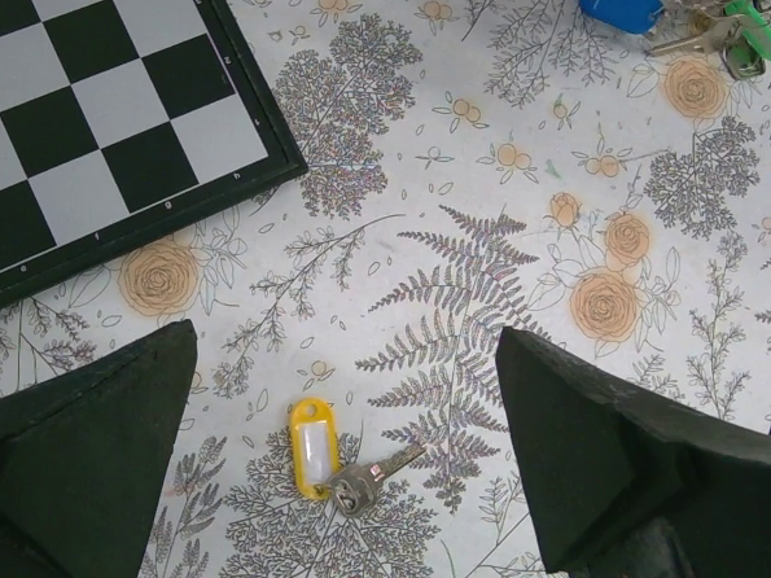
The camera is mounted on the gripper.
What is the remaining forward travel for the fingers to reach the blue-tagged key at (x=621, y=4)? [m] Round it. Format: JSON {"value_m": 0.23}
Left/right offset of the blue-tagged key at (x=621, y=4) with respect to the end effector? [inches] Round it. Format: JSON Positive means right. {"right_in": 6}
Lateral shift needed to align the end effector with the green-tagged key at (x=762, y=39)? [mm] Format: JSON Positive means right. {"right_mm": 240}
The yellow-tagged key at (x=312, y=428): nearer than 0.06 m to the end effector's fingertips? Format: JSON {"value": false}
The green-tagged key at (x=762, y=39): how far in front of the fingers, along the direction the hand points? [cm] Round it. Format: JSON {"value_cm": 23}
